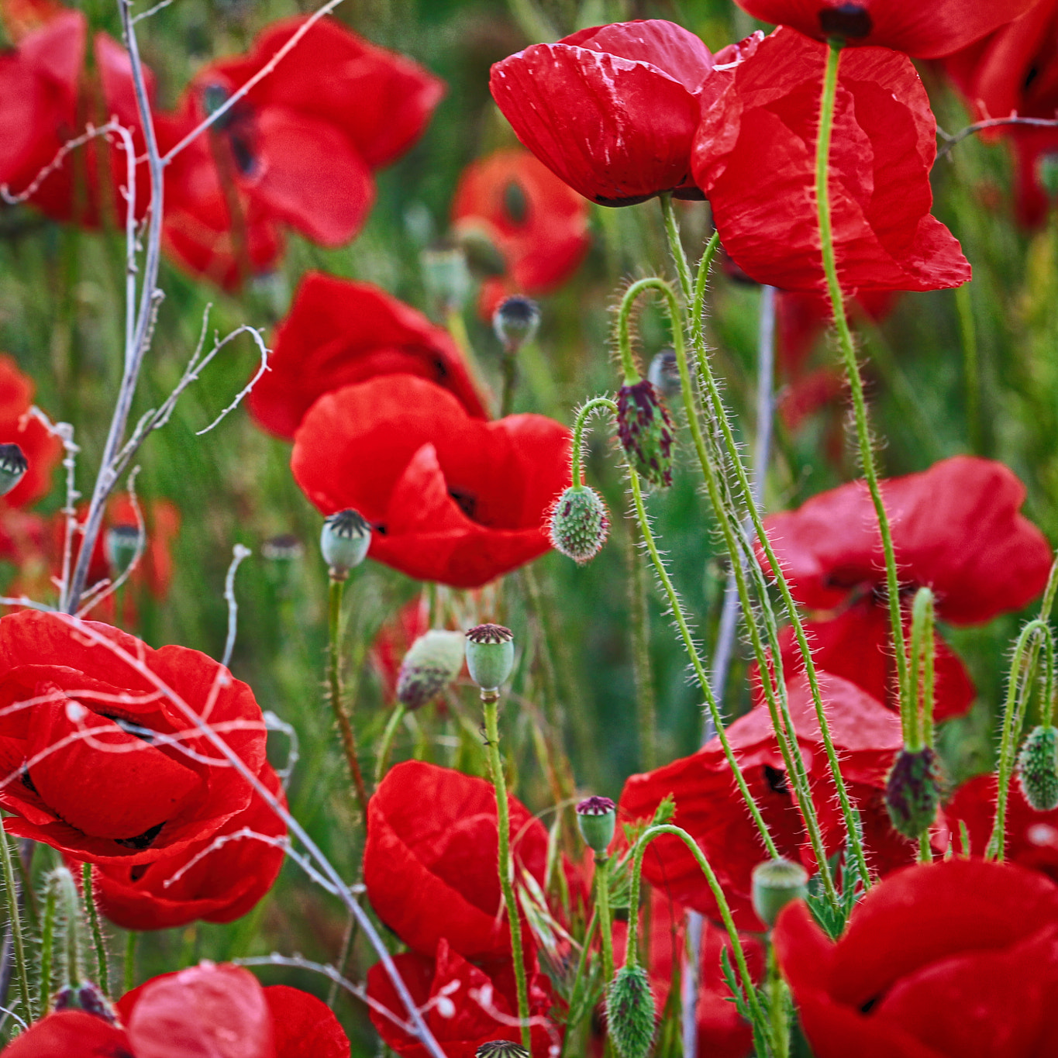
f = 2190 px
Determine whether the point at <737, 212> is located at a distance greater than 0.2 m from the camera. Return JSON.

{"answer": true}

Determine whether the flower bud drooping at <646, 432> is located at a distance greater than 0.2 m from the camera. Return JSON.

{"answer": true}

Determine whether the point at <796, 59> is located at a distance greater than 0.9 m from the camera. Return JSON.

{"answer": false}

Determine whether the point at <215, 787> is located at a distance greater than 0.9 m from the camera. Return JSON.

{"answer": false}

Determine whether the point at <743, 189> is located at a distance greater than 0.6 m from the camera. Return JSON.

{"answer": false}

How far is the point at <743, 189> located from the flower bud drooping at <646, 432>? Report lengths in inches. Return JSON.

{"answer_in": 2.2}

